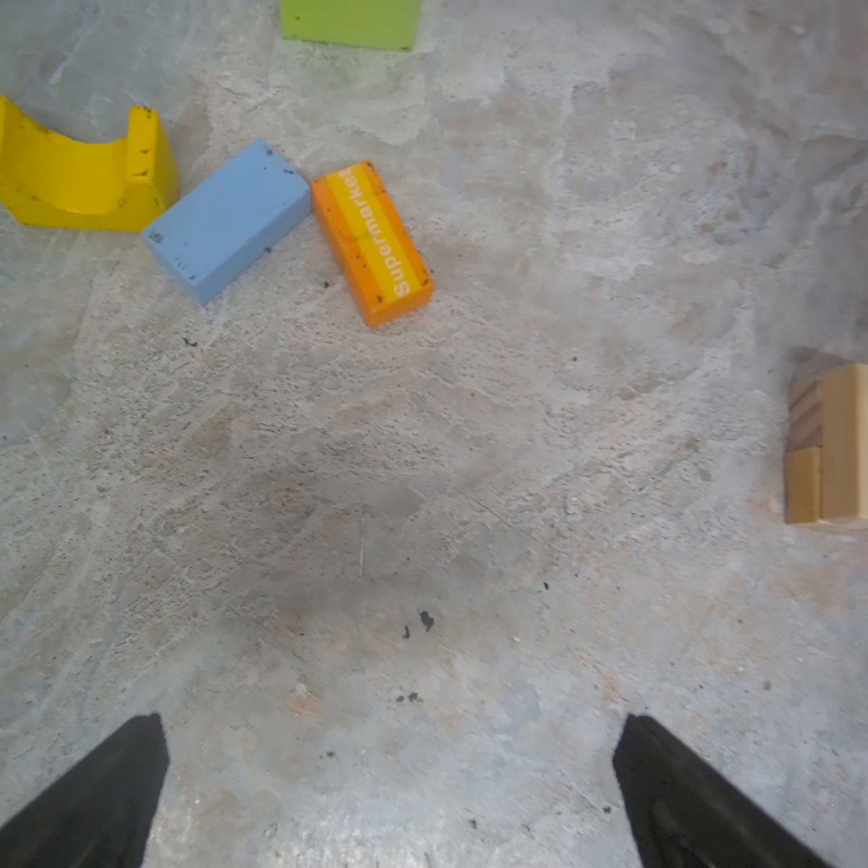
To be level with the blue block at (230, 218), the gripper must still advance fifteen centimetres.
Seen from the camera, the yellow arch lies at a depth of eighteen centimetres.
The separation between the fingertips and the orange block at (372, 244) measures seventeen centimetres.
In the left-right direction, the blue block at (230, 218) is displaced from the claw by six centimetres to the left.
The yellow arch lies to the gripper's left.
